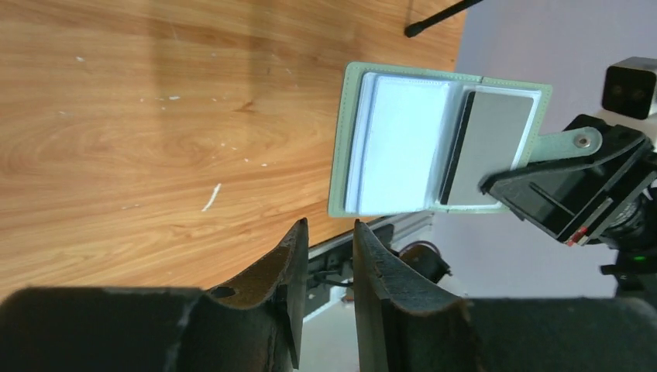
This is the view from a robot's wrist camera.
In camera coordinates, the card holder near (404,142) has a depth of 22cm.
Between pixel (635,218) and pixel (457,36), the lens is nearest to pixel (635,218).
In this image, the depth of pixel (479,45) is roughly 69cm.
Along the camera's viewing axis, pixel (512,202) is 26cm out.
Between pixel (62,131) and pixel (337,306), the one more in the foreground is pixel (62,131).
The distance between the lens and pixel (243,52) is 33cm.
